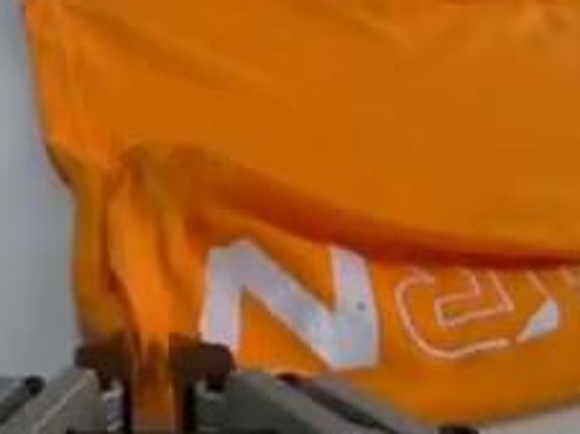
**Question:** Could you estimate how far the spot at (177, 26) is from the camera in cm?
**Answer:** 43.1 cm

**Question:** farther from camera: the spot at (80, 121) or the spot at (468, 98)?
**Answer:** the spot at (468, 98)

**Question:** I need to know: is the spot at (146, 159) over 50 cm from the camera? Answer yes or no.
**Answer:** no

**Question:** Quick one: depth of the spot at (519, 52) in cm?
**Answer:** 46.5 cm

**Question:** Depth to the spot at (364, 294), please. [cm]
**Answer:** 31.2 cm

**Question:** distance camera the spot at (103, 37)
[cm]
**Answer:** 41.1 cm

